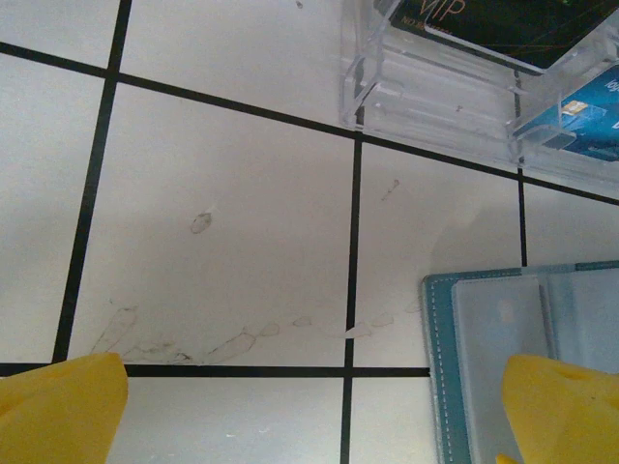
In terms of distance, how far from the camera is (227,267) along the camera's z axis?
13.9 centimetres

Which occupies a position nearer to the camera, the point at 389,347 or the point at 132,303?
the point at 132,303

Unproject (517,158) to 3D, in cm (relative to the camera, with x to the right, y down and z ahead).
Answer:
(11.2, -4.1, 20.3)

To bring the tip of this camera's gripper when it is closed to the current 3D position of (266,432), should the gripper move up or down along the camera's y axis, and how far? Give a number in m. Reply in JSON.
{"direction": "down", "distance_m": 0.036}

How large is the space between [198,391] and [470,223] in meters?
0.142

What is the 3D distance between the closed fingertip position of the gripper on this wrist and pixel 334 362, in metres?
0.057

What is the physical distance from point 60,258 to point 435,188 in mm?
155

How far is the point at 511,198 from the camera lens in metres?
0.199

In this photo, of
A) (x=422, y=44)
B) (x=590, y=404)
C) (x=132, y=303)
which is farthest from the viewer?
(x=422, y=44)

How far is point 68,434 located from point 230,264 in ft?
0.242

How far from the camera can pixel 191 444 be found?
12.5 centimetres

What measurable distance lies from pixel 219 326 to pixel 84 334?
4.2cm

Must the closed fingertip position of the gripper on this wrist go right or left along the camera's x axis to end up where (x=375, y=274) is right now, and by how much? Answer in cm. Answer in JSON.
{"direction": "right", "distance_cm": 2.7}

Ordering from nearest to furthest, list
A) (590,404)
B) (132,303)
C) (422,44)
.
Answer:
1. (590,404)
2. (132,303)
3. (422,44)

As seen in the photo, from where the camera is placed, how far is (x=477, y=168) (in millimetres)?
193

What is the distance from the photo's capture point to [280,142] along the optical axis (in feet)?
0.508

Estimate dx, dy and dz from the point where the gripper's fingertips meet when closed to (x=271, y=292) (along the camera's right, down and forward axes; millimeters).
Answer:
(-15, -12, 50)

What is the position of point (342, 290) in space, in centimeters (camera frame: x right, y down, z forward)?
(1.4, 2.3, 15.5)

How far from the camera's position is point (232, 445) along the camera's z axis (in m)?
0.130

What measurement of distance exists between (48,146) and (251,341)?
9.4 cm

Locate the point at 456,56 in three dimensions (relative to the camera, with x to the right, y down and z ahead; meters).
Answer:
(0.073, -0.088, 0.187)

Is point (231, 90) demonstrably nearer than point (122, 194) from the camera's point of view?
No

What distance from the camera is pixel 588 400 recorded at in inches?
2.71

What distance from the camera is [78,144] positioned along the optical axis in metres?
0.127

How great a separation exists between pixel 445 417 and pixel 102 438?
0.130 meters

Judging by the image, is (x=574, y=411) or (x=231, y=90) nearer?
(x=574, y=411)

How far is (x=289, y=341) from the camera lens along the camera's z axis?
0.143 metres
